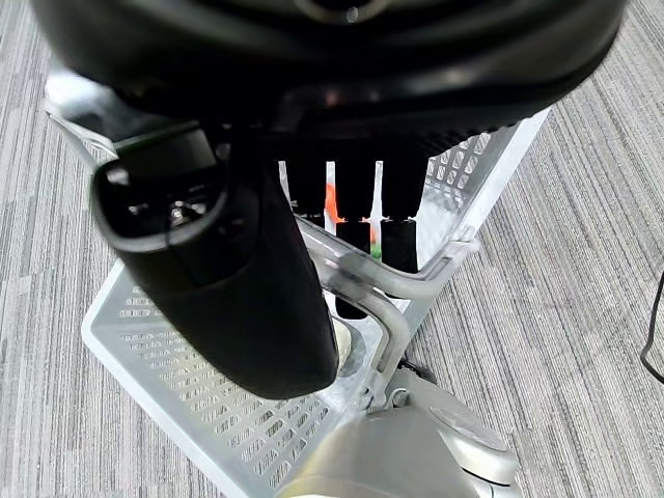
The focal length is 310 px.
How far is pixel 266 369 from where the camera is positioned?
75mm

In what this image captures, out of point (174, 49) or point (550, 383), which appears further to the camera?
point (550, 383)

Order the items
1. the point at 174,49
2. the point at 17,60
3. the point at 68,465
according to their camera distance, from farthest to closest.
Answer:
the point at 17,60
the point at 68,465
the point at 174,49

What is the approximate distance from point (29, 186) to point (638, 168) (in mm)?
1534

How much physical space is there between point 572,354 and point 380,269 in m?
0.638

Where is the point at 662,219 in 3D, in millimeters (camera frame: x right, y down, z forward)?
(659, -77, 614)

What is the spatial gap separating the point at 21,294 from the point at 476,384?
110.3cm

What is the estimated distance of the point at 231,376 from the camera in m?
0.079

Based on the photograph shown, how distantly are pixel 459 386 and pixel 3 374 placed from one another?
105.0cm

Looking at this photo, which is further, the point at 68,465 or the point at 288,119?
the point at 68,465

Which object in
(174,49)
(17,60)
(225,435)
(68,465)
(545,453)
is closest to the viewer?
(174,49)

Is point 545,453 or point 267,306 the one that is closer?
point 267,306

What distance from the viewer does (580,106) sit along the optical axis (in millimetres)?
706

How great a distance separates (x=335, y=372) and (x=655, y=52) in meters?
1.123

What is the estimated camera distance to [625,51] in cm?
73.1

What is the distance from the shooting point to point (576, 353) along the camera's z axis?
1.879 feet

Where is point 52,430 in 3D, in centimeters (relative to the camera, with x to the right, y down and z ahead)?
(-62.5, 38.6, 69.3)

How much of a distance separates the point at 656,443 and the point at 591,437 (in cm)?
10.6

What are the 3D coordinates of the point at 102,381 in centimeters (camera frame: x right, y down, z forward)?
(-51.8, 27.8, 70.8)

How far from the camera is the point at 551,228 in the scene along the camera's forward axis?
640 mm

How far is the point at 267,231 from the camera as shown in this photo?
0.180ft

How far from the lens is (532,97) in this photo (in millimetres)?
52

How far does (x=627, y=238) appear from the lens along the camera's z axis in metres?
0.614
